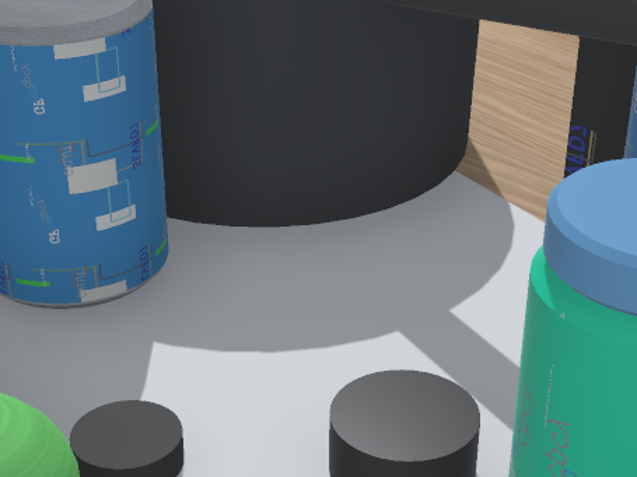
Query: What's the camera depth reading for the cylinder at (403, 442)?
[A] 60cm
[B] 38cm
Result: B
Query: From where this photo was taken, how far away is pixel (478, 234)?
[A] 17cm
[B] 53cm
[C] 30cm
Result: B
Query: How far off is the cap at (128, 448) from whoever took this picture?
[A] 11cm
[B] 17cm
[C] 39cm
[D] 26cm
Result: C
Query: Please report the distance between the lens and pixel (480, 123).
[A] 63cm
[B] 129cm
Result: A
